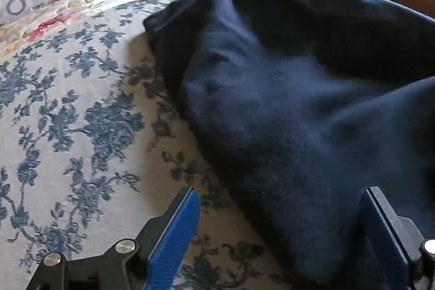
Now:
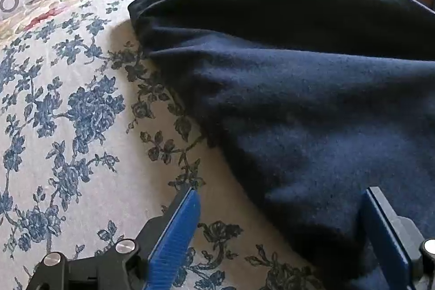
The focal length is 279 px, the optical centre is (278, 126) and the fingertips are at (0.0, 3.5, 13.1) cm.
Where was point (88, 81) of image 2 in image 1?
[105, 96]
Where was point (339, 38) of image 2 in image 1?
[347, 53]
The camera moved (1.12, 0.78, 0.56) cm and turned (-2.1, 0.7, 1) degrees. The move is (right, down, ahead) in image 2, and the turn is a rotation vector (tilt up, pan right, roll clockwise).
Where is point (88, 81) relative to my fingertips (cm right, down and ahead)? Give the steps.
Match in image 1: (105, 96)
Lens distortion: too large to triangulate
Estimated depth ≈ 18.9 cm
Right of the camera ≈ -15.7 cm
Down from the camera ≈ -3.7 cm
From the fingertips = (right, down, depth) - fingertips = (-15.7, -3.7, 18.9) - (0.0, 3.5, 13.1) = (-15.7, -7.2, 5.8) cm
Between the fingers? no
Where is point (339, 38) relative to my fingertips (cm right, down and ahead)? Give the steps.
Match in image 1: (347, 53)
Lens distortion: small
Without the rotation = (347, 53) rotated by (2.1, -0.7, -1) degrees = (343, 41)
Disparity in x = 343 - 339 = 4 px, too small to triangulate
Estimated depth ≈ 19.0 cm
Right of the camera ≈ 4.4 cm
Down from the camera ≈ -6.3 cm
From the fingertips = (right, down, depth) - fingertips = (4.4, -6.3, 19.0) - (0.0, 3.5, 13.1) = (4.4, -9.8, 5.9) cm
Between the fingers? no
